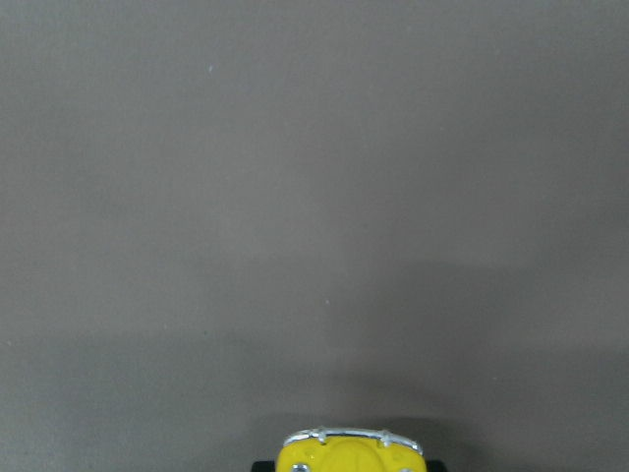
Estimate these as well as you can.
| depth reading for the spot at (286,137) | 16.6 centimetres |
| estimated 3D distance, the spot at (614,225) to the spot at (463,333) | 7.0 centimetres |
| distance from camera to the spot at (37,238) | 17.5 centimetres |
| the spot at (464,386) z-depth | 18.7 centimetres |
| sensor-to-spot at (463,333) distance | 18.2 centimetres |
